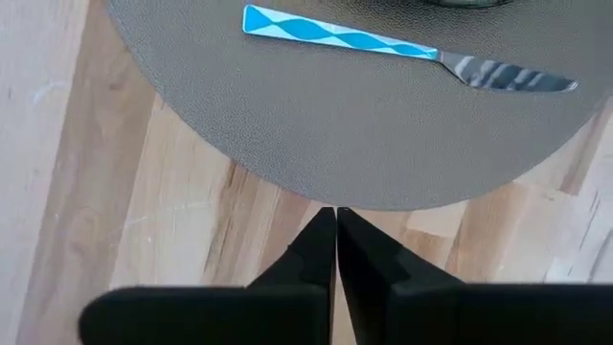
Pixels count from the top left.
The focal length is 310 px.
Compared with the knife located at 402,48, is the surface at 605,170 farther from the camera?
yes
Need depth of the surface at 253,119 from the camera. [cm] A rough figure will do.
19
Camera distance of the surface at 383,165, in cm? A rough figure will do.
21
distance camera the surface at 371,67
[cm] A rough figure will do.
20
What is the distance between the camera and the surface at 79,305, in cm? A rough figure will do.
19
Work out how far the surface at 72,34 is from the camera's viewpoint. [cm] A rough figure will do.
17
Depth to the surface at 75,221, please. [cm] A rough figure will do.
18
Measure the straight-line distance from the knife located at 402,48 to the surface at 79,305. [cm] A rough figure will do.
26
